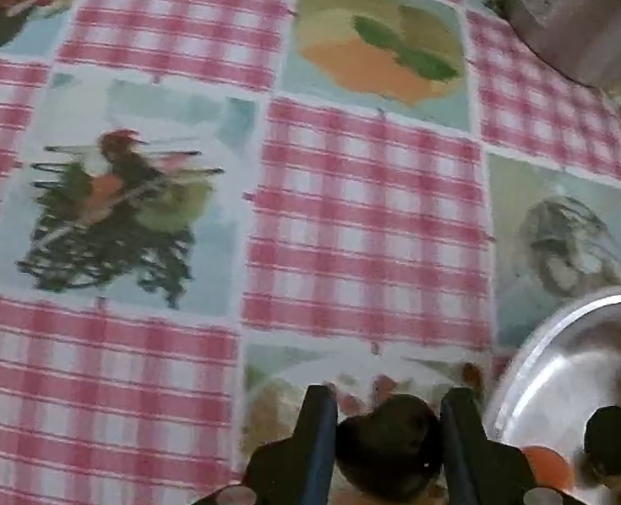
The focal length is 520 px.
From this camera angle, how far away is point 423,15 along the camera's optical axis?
12.36 inches

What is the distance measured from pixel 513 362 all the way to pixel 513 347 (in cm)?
4.2

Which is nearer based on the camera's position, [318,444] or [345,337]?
[318,444]

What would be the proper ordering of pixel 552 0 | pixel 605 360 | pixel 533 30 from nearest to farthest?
pixel 605 360
pixel 552 0
pixel 533 30

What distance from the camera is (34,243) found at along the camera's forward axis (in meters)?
0.211

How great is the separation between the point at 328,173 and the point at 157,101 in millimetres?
95

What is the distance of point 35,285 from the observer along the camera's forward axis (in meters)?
0.205

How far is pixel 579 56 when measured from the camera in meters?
0.317

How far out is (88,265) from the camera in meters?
0.213

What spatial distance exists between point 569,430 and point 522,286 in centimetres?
8.2

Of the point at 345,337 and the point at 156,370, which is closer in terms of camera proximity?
the point at 156,370

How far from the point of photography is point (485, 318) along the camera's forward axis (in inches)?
9.71

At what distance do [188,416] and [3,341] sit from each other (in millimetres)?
88

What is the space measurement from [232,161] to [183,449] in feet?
0.437

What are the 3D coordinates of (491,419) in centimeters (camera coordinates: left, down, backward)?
(-7.2, 6.8, -19.3)

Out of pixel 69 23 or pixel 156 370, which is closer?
pixel 156 370

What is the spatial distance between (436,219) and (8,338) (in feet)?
0.698

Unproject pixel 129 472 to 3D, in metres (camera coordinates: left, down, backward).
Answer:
(0.075, 0.087, -0.187)

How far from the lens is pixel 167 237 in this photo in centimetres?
22.6

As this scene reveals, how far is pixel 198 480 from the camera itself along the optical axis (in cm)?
19.3

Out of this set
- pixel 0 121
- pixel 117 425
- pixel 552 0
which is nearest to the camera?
pixel 117 425

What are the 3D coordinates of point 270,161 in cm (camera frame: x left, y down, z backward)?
(2.0, -4.4, -25.1)

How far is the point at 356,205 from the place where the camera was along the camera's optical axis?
0.829ft
